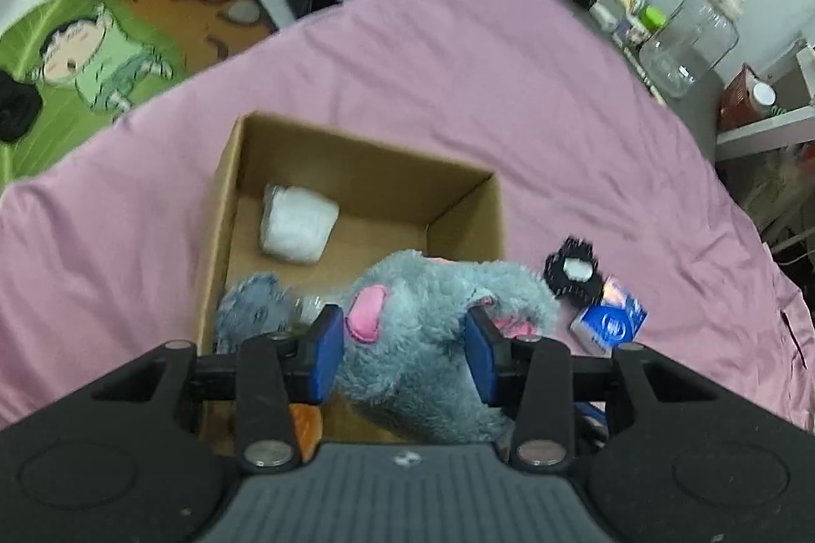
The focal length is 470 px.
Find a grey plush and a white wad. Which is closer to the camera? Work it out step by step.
Grey plush: pixel (436, 327), depth: about 14.9 cm
White wad: pixel (298, 224), depth: about 27.3 cm
Comparison: 14.9 < 27.3
Answer: grey plush
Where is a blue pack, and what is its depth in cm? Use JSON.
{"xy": [611, 324], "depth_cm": 34.6}
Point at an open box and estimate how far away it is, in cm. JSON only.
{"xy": [476, 221], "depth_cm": 28.2}
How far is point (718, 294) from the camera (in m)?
0.456
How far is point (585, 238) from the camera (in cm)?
41.0
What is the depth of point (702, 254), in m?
0.478
